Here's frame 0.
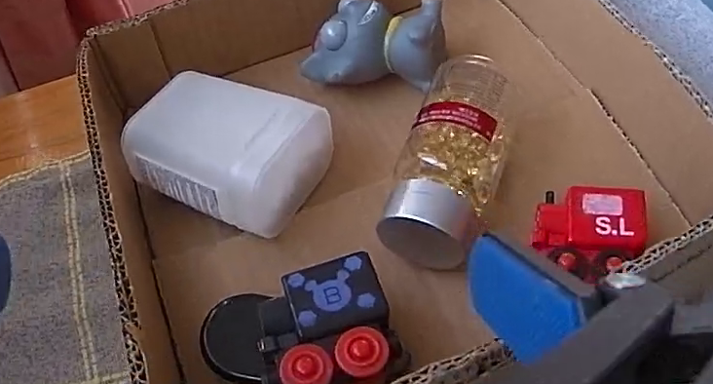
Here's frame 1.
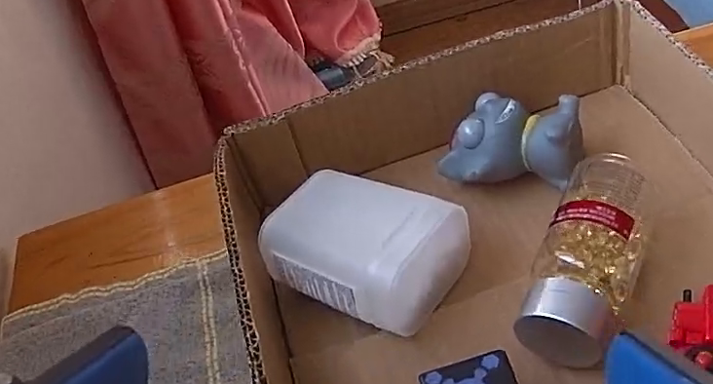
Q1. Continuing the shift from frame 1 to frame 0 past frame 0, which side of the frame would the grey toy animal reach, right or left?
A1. left

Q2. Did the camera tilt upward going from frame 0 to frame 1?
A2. yes

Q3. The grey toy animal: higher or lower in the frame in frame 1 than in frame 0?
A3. lower

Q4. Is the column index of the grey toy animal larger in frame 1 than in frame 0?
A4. yes

